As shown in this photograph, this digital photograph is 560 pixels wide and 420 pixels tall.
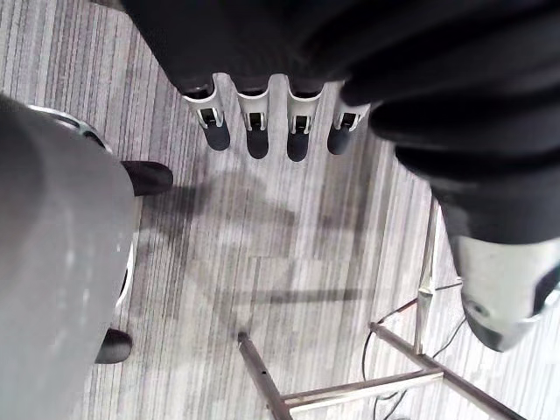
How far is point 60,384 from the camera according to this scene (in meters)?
0.134

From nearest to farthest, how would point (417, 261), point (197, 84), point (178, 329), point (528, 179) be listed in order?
1. point (528, 179)
2. point (197, 84)
3. point (178, 329)
4. point (417, 261)

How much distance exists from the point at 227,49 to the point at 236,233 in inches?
21.44

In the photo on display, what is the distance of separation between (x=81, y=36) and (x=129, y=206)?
520 millimetres

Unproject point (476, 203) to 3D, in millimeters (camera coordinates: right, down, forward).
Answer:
(52, -4, 74)

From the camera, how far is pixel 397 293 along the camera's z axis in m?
0.804

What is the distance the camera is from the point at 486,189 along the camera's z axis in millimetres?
68

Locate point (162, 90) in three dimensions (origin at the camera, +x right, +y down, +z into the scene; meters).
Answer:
(-0.246, -0.250, 0.523)

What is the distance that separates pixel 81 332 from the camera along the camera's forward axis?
0.138 meters

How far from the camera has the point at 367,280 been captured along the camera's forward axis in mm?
756

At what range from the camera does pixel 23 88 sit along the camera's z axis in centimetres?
45.2

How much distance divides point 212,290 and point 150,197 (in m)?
0.236

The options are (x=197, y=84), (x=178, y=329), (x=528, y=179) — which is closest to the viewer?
(x=528, y=179)

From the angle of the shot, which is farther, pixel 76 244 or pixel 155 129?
pixel 155 129

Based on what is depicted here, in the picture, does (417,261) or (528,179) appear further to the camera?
(417,261)

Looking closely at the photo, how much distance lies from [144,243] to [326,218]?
16.60 inches

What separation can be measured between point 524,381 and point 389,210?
1081 millimetres

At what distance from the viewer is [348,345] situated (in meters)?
0.750

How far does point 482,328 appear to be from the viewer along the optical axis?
0.391 ft

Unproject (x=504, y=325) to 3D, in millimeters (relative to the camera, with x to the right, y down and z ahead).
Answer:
(89, 44, 109)

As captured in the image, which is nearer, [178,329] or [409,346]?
[178,329]

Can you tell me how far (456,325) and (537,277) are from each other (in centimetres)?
103.6

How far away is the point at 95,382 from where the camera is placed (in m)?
0.530
